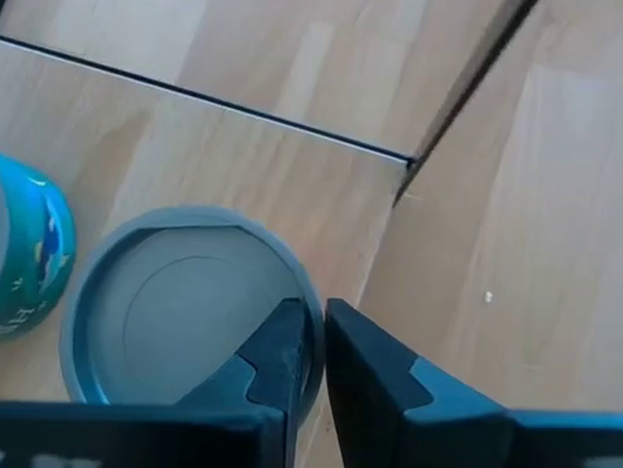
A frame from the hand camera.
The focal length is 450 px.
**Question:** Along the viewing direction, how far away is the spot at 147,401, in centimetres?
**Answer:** roughly 10.4 cm

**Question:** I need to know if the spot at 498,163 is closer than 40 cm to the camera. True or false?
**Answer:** true

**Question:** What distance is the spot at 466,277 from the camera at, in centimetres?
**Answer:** roughly 17.9 cm

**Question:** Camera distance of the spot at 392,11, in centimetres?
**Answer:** roughly 19.6 cm

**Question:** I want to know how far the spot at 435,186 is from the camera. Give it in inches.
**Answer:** roughly 7.3 in

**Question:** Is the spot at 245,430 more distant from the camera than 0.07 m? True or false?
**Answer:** false

